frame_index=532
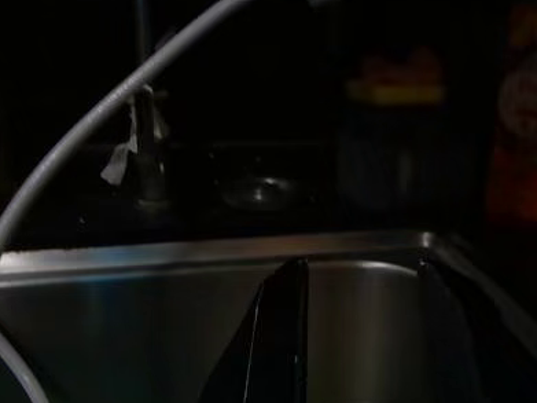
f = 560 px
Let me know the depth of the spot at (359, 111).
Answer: 512 millimetres
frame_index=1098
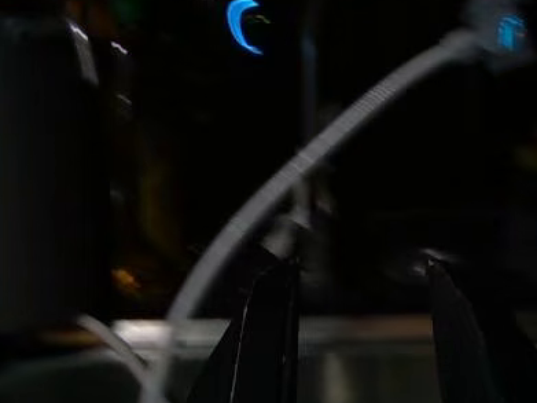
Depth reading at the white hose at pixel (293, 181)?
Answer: 374 millimetres
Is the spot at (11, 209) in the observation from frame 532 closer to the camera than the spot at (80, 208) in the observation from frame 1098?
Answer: yep
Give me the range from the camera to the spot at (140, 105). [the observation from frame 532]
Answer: 471 millimetres
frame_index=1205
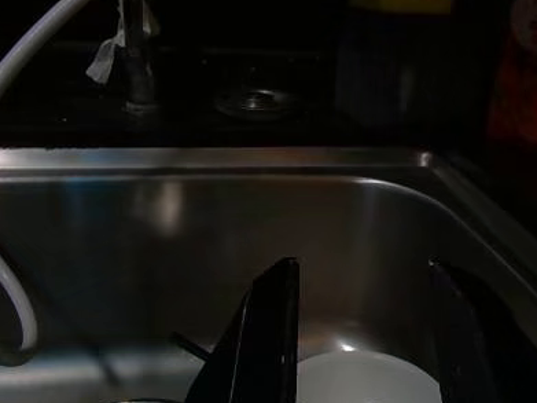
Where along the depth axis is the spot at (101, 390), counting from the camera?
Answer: 479 millimetres
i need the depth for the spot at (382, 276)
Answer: 487 millimetres
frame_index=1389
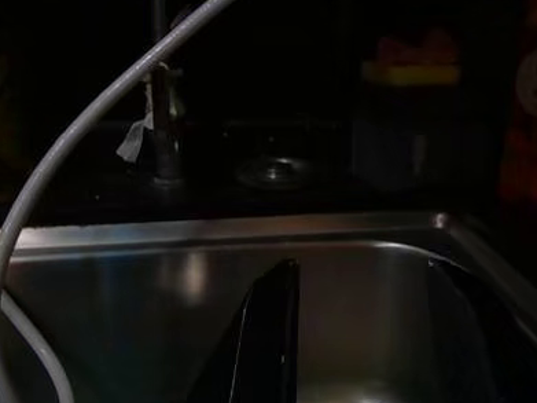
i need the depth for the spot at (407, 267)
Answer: 492 millimetres
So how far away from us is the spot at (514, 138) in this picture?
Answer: 477 millimetres
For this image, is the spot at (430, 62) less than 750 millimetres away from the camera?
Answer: yep
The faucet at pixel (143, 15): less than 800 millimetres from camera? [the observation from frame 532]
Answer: yep
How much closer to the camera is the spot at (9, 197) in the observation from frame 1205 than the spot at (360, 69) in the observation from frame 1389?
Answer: 116 millimetres
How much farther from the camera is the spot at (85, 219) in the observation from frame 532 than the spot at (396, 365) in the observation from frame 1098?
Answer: 81 millimetres
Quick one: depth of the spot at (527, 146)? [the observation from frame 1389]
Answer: 468 millimetres
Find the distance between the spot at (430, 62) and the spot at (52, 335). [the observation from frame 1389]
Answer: 406 millimetres
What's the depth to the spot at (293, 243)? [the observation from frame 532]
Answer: 499 millimetres
